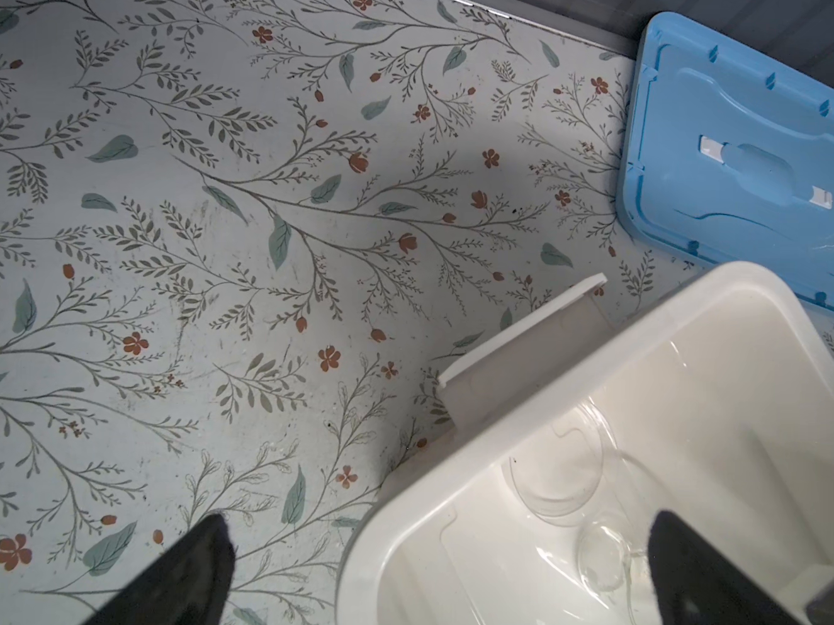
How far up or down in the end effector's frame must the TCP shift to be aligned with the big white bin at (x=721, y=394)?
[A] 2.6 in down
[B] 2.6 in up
A
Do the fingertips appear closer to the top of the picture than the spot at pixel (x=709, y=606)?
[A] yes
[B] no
A
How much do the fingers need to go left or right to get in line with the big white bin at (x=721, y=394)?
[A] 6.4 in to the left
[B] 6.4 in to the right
B
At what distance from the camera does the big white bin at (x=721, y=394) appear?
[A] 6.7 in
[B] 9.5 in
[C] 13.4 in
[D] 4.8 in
B
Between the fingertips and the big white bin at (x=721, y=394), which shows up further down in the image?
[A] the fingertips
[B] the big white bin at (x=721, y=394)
A
